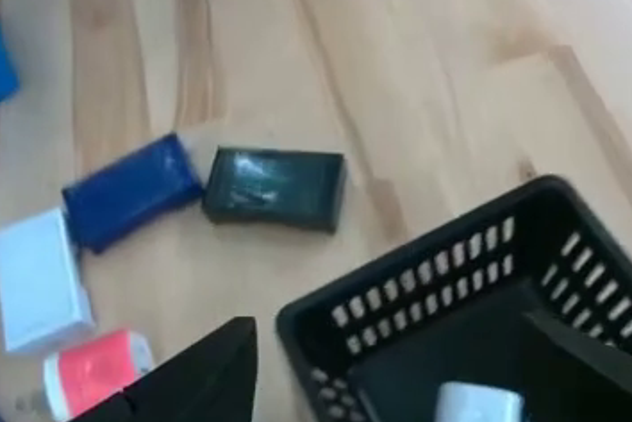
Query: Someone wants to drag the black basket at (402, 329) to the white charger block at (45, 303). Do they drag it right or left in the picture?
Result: left
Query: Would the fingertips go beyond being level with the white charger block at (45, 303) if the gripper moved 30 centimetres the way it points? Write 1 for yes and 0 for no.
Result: 1
